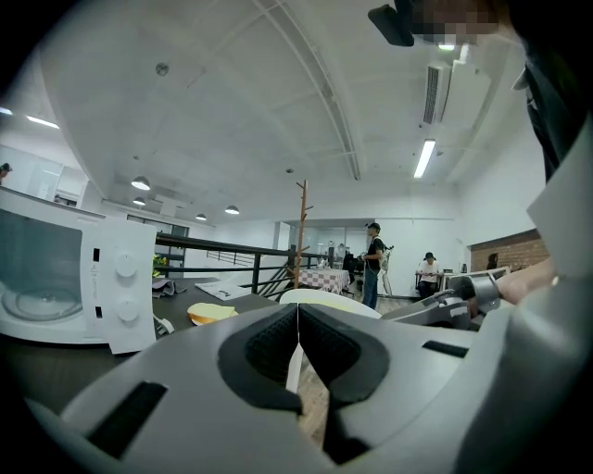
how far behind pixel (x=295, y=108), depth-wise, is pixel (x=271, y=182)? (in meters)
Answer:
2.55
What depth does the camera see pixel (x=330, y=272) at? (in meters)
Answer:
2.12
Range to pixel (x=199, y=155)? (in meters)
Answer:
3.11
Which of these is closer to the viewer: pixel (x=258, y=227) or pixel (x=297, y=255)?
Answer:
pixel (x=297, y=255)
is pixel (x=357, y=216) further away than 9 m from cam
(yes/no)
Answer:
No.
